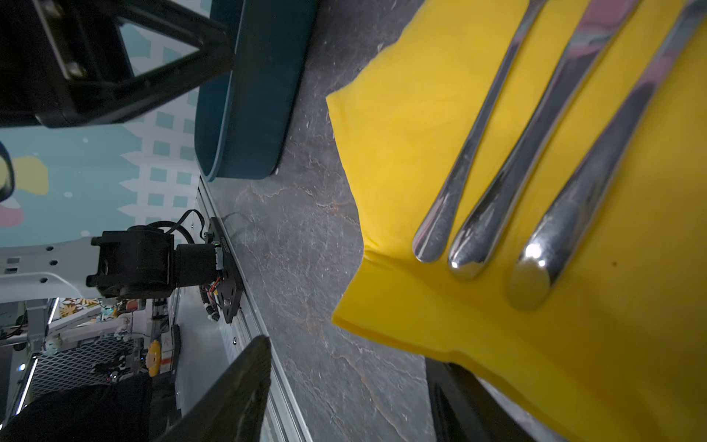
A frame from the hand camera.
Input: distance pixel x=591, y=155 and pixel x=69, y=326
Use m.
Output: Close to 1.489 m.
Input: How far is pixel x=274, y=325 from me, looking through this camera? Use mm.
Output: Somewhere near 265 mm.
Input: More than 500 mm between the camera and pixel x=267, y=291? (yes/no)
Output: no
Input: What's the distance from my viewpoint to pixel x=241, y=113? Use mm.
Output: Approximately 231 mm.
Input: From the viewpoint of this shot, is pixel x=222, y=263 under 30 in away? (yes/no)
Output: yes
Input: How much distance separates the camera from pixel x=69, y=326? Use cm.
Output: 93.9 cm or so.
